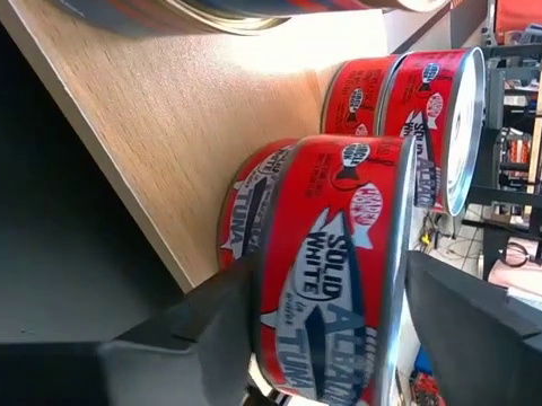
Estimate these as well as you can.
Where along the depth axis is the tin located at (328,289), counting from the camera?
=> roughly 3.5 inches
